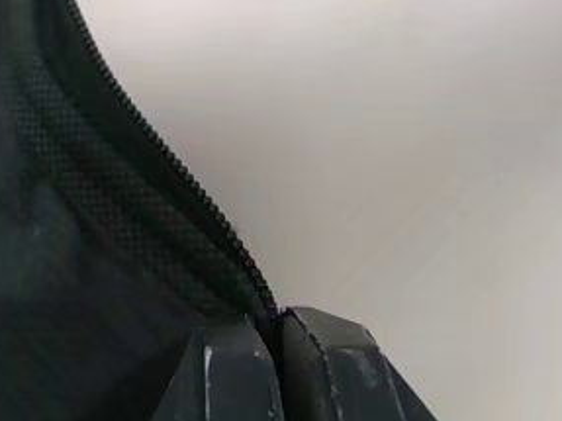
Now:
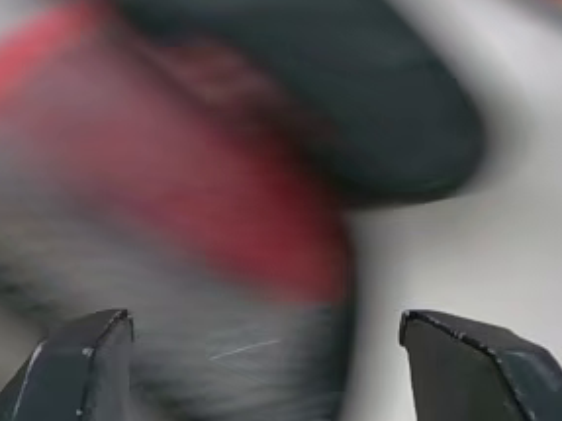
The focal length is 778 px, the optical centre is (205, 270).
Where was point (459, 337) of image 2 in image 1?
on the gripper
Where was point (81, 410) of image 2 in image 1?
on the gripper
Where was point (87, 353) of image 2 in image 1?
on the gripper
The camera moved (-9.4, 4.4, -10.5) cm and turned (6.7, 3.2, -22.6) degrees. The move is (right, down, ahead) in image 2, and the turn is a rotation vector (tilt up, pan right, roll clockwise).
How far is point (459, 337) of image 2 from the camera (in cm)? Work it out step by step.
Match in image 1: it moves with the camera, so can't triangulate
Depth ≈ 8.8 cm
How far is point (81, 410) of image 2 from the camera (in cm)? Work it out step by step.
Match in image 1: it moves with the camera, so can't triangulate
Depth ≈ 7.2 cm
